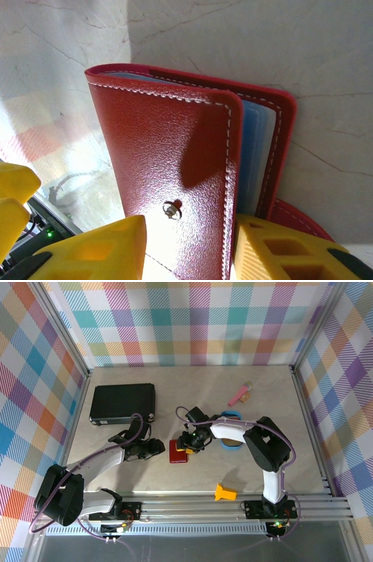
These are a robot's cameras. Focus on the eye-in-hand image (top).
Estimate the camera's range to the card holder at column 169, row 157. [millimetres] Number only.
Answer: 80
The blue pockets at column 256, row 157 is how far from the camera? [millimetres] Number only.
Answer: 71
Next, the distance between the blue pockets at column 256, row 157 and the card holder at column 169, row 157. [millimetres] Number only.
Answer: 29
The point at column 242, row 236 — depth? [millimetres] Number only.
Answer: 75
Is the point at column 320, row 190 more than 100 millimeters from where the picture was taken?
Answer: no
I want to know how far the point at column 30, row 232 is from the camera. [millimetres] Number only.
Answer: 351
Tell me how far into the scene the point at column 205, row 75 sits, measured from the camera. [millimetres] Number only.
Answer: 80
At what distance from the camera does the point at column 324, row 145 appear? [millimetres] Number only.
Answer: 67
